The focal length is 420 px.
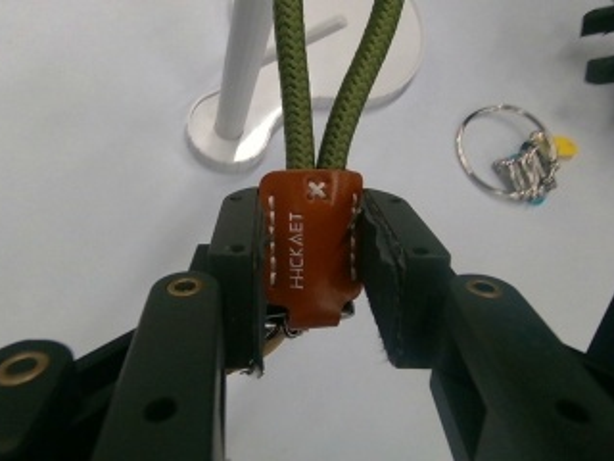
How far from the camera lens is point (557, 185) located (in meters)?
0.378

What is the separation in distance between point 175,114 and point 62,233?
111 mm

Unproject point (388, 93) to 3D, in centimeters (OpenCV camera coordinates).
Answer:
(6.5, -10.9, 33.6)

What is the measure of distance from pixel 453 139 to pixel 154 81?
0.801 ft

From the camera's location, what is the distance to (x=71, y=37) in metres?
0.287

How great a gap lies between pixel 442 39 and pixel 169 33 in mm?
242

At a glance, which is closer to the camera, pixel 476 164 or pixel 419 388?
pixel 419 388

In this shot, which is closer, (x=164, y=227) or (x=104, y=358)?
(x=104, y=358)

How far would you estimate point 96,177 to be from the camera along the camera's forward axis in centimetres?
26.4

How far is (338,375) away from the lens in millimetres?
274

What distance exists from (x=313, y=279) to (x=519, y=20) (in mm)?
453

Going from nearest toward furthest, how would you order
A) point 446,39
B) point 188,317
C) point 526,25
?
point 188,317
point 446,39
point 526,25

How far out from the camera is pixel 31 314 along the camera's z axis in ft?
0.759

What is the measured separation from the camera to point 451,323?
0.073m

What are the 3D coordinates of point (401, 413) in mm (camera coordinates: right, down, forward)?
(63, 122, 279)

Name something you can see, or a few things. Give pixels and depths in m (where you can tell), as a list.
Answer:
- white table (23, 193): 0.248 m
- olive-green cord (352, 100)

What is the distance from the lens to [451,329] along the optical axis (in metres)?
0.073

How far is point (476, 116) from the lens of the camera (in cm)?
37.3
